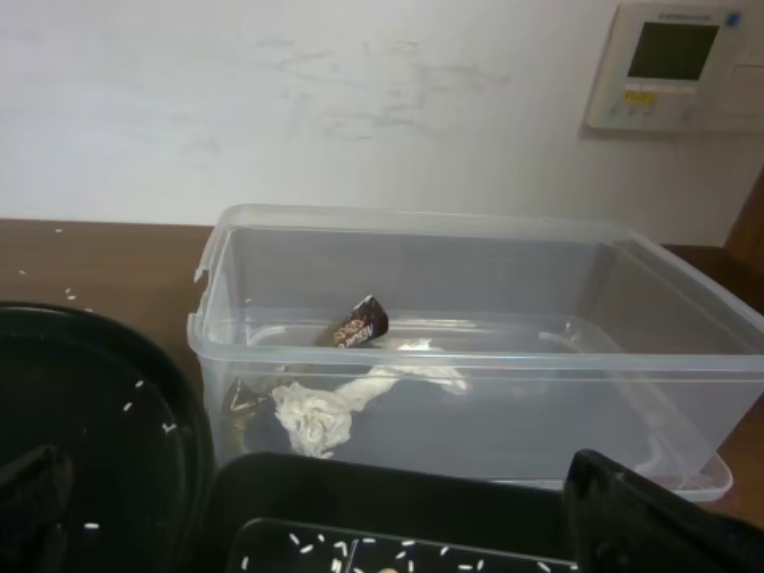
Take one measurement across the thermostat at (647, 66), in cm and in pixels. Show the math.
Real span ~ 14.0 cm
Edges: (600, 64), (728, 70)
Span in pixels = sqrt((728 - 600)**2 + (70 - 64)**2) = 128 px
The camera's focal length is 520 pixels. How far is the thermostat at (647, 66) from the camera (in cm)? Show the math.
Distance from the camera = focal length * real span / span in pixels = 520 * 14.0 / 128 = 56.9 cm
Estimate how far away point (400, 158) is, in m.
0.593
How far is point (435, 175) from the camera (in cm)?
60.6
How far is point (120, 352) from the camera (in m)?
0.382
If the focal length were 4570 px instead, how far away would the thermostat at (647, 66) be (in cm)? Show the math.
Distance from the camera = focal length * real span / span in pixels = 4570 * 14.0 / 128 = 499.8 cm
